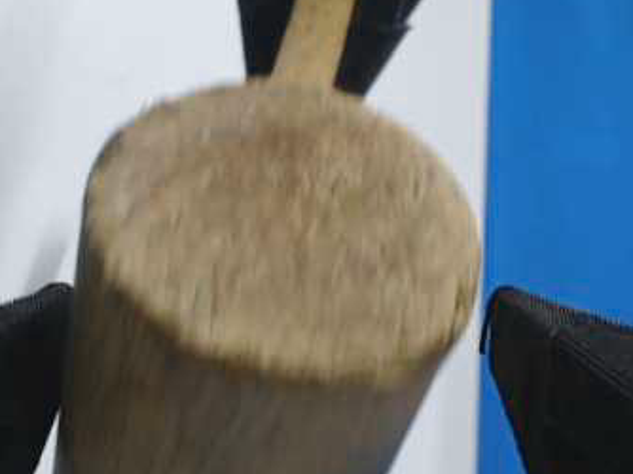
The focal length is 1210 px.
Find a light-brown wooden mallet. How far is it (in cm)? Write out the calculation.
Position in the image: (279, 268)
Endpoints: (76, 288), (460, 331)
Size in the image = √((460 − 76)² + (331 − 288)²) = 386 px
Actual size ≈ 3.7 cm
Depth = focal length × actual size ÷ size in the image = 1210 × 3.7 ÷ 386 = 11.6 cm
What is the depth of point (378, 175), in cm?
11.9
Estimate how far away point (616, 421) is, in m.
0.12
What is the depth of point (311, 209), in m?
0.12
